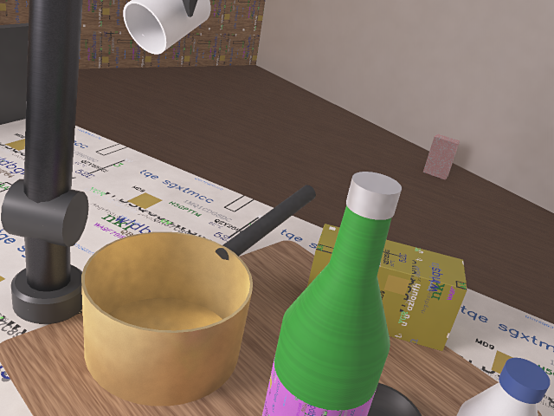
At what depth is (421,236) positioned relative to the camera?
7.276 ft

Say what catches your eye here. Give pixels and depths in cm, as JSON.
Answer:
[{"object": "pot", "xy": [170, 300], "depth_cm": 66.3}, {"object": "bottle", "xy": [338, 316], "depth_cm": 34.4}]

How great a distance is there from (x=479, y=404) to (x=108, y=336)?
318 mm

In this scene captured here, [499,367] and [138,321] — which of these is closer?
[138,321]

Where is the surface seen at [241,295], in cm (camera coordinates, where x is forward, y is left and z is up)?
(59.9, 3.8, -9.5)

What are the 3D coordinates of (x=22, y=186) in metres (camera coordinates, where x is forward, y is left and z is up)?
(0.554, 0.259, 0.022)

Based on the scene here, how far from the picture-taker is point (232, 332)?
530 millimetres

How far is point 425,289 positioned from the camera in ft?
2.09

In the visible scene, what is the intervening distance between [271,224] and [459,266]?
0.23 metres

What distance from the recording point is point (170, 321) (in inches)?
24.76

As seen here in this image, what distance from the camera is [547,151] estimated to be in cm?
262.0

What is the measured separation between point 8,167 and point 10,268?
288 millimetres

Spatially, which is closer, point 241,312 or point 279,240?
point 241,312

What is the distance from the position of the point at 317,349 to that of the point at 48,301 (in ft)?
1.17

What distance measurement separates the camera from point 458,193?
266.8 centimetres

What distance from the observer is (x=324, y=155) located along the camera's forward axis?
111.12 inches

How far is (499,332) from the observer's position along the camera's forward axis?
723mm

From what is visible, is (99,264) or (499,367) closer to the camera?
(99,264)
